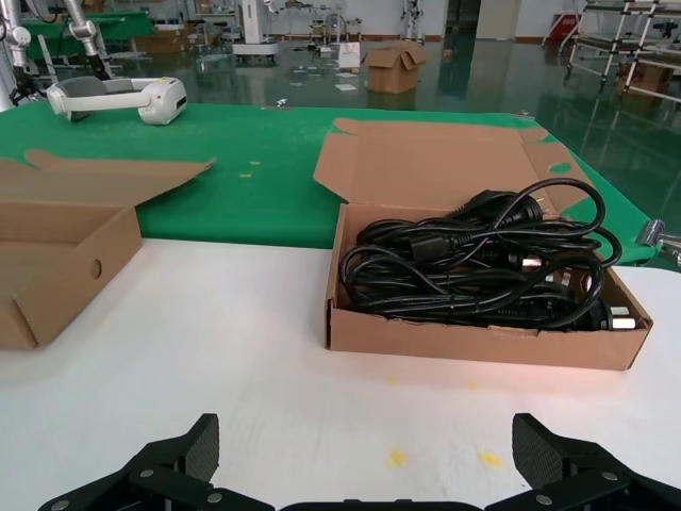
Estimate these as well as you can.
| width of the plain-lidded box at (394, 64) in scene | 497 mm |
